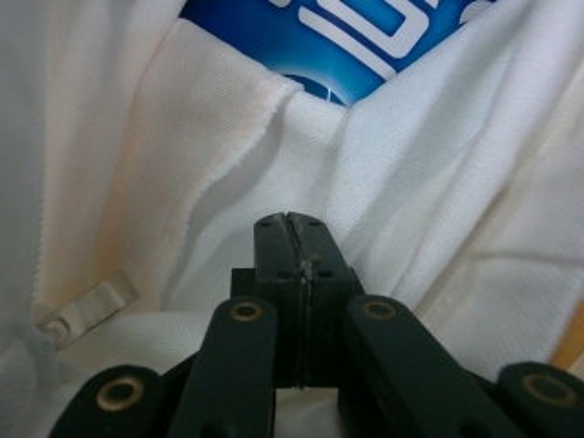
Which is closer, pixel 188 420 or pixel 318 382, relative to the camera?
pixel 188 420

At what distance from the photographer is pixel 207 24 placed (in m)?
0.137

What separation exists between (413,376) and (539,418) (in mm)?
16

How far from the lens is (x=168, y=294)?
147mm

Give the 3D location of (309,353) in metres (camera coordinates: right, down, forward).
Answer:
(0.003, 0.027, 0.081)

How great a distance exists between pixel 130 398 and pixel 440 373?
0.044 m

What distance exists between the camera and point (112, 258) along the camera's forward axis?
150 millimetres

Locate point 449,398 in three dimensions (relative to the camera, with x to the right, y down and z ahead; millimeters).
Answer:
(20, 23, 53)

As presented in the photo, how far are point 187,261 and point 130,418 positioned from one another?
0.096 meters

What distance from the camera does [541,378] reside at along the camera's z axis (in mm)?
61

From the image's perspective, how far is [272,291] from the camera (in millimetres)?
79

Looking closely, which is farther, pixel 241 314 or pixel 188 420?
pixel 241 314

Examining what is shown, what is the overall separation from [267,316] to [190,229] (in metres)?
0.079

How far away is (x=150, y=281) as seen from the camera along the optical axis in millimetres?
146

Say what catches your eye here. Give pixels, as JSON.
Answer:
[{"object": "bag", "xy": [143, 183]}, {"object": "packet", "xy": [378, 42]}]

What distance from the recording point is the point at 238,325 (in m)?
0.067

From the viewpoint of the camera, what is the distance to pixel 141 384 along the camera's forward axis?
5.6cm
